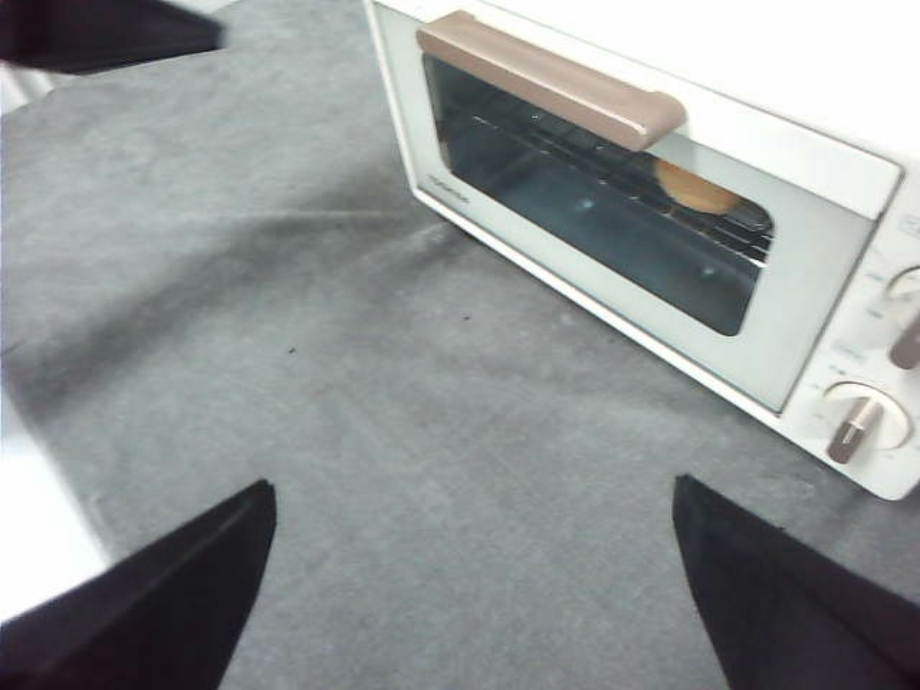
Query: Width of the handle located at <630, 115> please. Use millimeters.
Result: 23 millimeters
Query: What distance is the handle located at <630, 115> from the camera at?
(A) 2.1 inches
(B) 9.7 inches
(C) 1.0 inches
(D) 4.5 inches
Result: (B) 9.7 inches
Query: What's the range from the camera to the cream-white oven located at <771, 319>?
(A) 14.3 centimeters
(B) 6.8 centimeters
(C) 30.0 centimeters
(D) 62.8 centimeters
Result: (C) 30.0 centimeters
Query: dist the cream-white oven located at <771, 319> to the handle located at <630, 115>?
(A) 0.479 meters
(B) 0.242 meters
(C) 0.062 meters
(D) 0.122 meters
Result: (D) 0.122 meters
